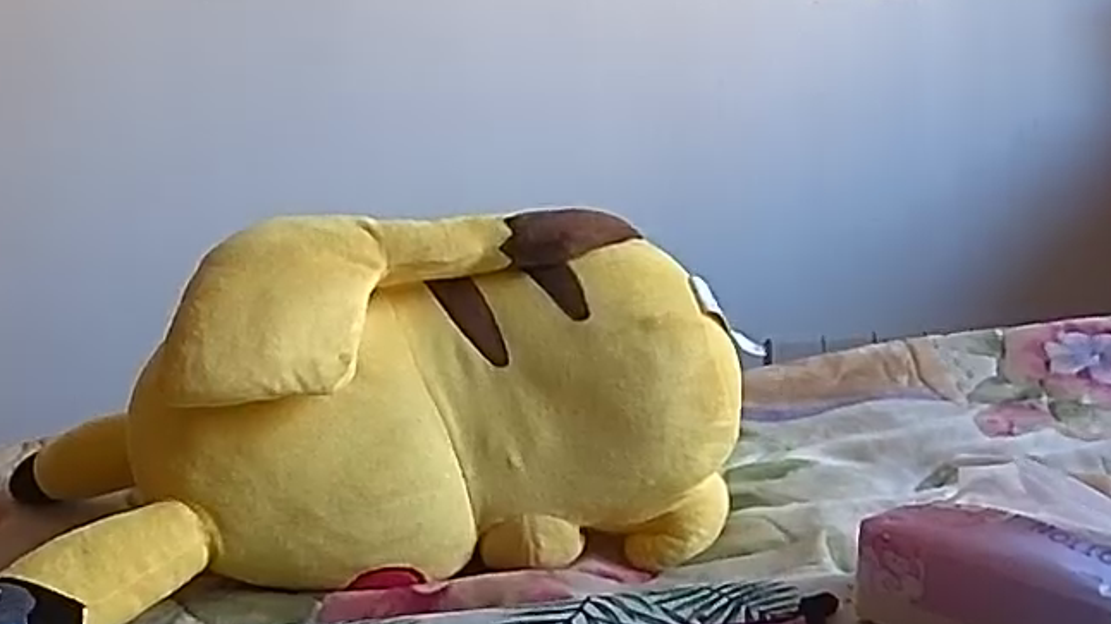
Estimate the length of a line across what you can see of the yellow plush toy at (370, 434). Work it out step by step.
True span ≈ 21.4 cm
Endpoints: (342, 218), (387, 565)
Span in pixels = √((387 - 342)² + (565 - 218)²) = 350 px
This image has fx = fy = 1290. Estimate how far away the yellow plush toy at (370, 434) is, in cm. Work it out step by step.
Distance = focal length × true span / span in pixels = 1290 × 21.4 / 350 = 78.9 cm
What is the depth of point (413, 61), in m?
1.699
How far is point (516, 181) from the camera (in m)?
1.760
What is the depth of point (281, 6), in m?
1.664
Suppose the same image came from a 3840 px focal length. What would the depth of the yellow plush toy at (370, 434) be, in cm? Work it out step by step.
Distance = focal length × true span / span in pixels = 3840 × 21.4 / 350 = 234.8 cm
